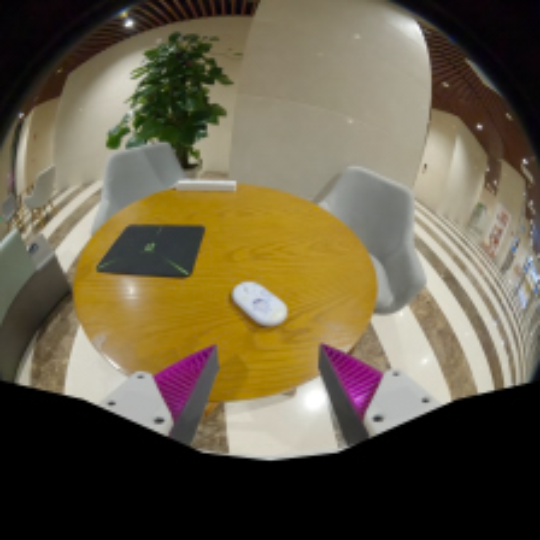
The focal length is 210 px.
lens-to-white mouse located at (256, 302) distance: 34 centimetres
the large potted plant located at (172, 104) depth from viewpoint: 114 centimetres
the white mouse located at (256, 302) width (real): 5 centimetres
